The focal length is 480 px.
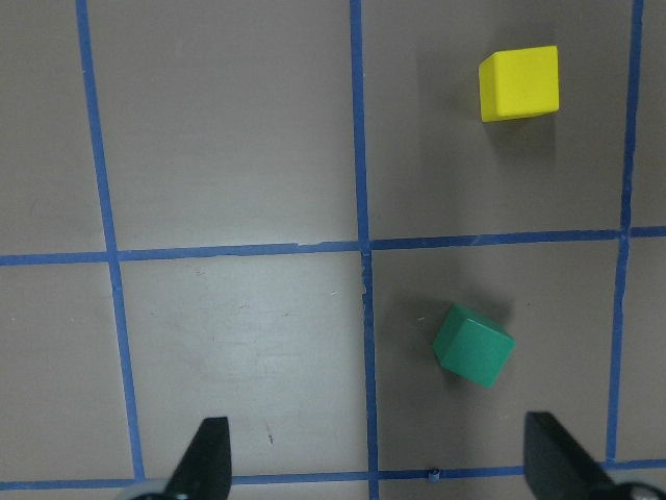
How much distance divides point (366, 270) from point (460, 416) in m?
0.18

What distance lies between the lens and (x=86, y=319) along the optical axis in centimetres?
46.9

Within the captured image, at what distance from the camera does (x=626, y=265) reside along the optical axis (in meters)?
0.45

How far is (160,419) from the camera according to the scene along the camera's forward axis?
487mm

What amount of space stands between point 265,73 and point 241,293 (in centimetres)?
20.3

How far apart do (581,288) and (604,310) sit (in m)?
0.03

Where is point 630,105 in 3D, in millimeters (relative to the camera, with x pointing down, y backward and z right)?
(-130, -429, 262)

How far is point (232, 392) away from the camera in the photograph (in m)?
0.48

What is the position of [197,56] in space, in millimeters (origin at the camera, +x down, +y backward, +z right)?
(-172, -426, -122)

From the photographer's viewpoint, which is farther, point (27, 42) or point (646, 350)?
point (646, 350)

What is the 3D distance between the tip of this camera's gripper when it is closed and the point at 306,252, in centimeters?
30.3

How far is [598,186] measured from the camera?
0.44 m

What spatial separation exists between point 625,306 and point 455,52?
288mm

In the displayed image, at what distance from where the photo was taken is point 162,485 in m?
0.50

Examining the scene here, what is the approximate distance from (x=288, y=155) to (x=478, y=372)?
0.838 ft

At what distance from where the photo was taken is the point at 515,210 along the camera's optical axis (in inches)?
17.57

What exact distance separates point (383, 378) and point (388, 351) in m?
0.03

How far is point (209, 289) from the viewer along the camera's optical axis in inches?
18.21

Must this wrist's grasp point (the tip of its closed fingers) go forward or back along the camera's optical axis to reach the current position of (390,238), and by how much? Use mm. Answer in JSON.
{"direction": "forward", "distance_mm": 292}

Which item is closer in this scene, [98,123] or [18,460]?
[98,123]

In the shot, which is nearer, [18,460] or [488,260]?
[488,260]

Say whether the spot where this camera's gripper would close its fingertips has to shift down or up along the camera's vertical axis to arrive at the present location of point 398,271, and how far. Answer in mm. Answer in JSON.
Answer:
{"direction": "up", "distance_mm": 39}

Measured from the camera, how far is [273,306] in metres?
0.47

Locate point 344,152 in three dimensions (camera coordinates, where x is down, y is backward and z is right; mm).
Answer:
(-90, -439, 8)

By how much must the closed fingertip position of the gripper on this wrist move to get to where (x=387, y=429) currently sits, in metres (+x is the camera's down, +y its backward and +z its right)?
(0.121, -0.325, 0.040)
